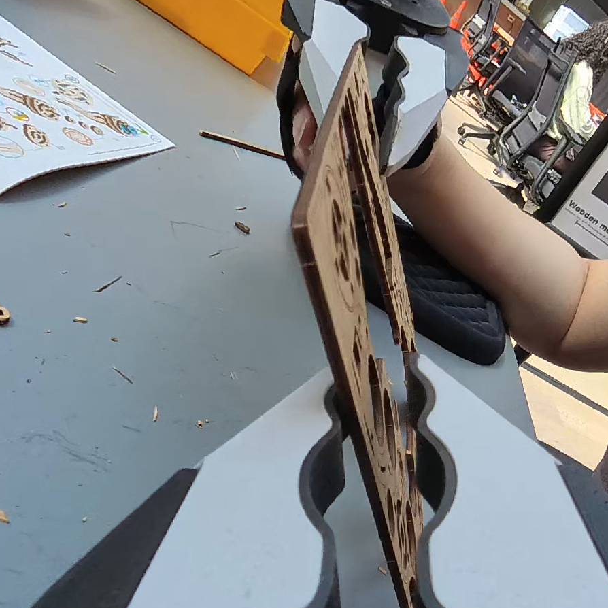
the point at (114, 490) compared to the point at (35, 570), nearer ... the point at (35, 570)
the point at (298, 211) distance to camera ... 9.9 cm
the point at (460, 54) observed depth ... 29.8 cm
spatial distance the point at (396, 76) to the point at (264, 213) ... 14.6 cm
